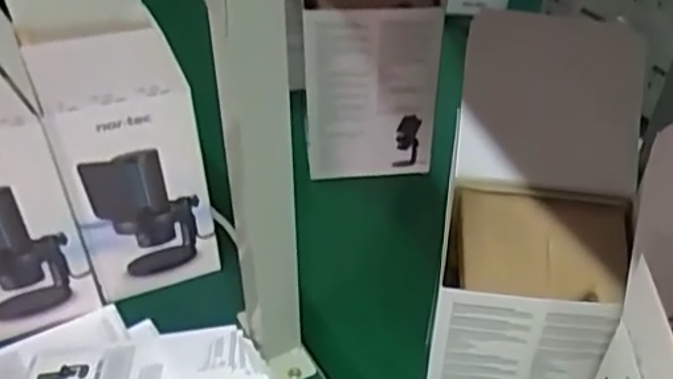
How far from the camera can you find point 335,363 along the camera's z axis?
795 millimetres

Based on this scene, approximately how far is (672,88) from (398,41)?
0.370 meters

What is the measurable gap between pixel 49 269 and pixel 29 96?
0.185 metres

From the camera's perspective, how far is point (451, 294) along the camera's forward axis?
50.4 centimetres

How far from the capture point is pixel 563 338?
515 mm

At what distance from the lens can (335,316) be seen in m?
0.845

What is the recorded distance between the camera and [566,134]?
2.219 ft

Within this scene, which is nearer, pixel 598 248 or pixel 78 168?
pixel 598 248

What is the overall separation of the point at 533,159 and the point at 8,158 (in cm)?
45.8

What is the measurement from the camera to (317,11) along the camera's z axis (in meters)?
0.774

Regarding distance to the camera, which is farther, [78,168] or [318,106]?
[318,106]

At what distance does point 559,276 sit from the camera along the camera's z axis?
534 mm

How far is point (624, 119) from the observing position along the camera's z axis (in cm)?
63.7

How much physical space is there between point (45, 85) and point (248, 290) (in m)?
0.261

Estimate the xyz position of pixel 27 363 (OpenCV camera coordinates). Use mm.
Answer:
(-276, 159, 718)

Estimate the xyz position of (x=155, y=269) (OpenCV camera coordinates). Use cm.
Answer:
(-17.5, 8.0, 76.2)

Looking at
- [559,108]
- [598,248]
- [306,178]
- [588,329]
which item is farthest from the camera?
[306,178]

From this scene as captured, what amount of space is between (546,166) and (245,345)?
0.341 meters

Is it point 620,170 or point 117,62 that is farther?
point 620,170

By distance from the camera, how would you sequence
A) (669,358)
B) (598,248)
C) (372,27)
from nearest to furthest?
(669,358) → (598,248) → (372,27)

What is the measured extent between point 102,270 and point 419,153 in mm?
385

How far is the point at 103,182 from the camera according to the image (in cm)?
66.9

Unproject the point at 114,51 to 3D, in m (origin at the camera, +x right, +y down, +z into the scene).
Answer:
(-0.168, -0.107, 0.608)
